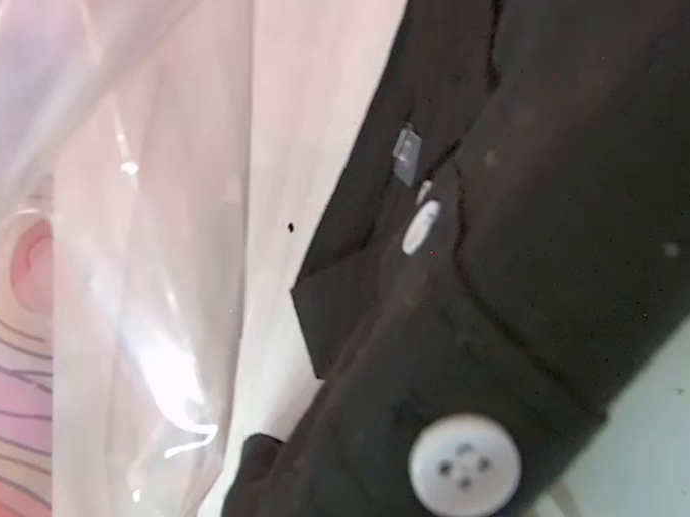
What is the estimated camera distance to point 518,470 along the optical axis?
0.235 feet

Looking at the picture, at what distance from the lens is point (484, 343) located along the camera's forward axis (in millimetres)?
68

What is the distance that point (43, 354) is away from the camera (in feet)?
2.115

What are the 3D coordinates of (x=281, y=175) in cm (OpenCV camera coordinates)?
(-3.6, -4.2, 36.4)

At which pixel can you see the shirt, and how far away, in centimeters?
[666, 64], 5.9 centimeters

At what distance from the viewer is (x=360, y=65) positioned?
0.321 meters

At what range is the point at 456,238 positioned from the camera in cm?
6.9

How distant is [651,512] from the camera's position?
203mm

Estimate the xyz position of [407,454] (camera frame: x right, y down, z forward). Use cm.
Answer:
(0.6, 1.9, 7.3)

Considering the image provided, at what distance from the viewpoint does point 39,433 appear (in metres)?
0.630

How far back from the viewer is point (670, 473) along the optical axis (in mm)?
202

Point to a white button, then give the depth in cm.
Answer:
[463,467], 7.2 cm
